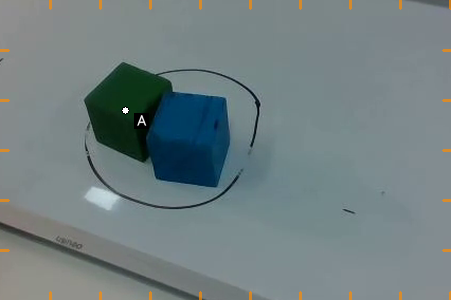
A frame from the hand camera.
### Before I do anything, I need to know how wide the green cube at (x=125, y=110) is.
around 0.054 m

